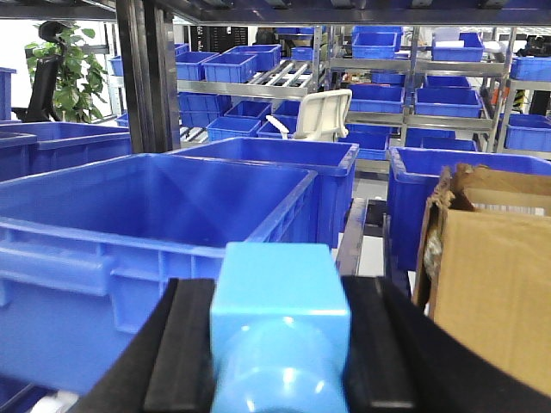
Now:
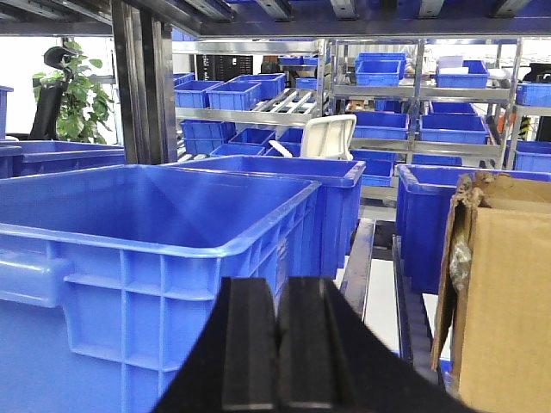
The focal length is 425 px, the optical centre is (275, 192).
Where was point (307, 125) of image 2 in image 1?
[303, 100]
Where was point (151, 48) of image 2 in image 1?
[154, 35]
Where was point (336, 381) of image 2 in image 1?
on the gripper
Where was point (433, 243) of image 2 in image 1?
[417, 226]
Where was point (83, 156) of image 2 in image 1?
[92, 141]
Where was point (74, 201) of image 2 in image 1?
[93, 191]
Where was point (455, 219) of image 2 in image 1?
[429, 218]
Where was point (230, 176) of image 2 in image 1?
[233, 165]
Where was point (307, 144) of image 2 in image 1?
[303, 120]
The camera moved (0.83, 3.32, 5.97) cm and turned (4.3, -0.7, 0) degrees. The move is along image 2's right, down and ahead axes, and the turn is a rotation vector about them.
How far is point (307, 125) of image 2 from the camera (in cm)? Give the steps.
Same point in image 1: (303, 100)
Lens distortion: small
Corrected for the turn = (303, 100) rotated by (-4.3, 0.7, 0) degrees = (308, 133)
Shift in y = 133 - 125 = 8 px, too small to triangulate
Estimated depth ≈ 223.0 cm
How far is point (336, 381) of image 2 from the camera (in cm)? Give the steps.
Same point in image 1: it moves with the camera, so can't triangulate
Estimated depth ≈ 8.0 cm
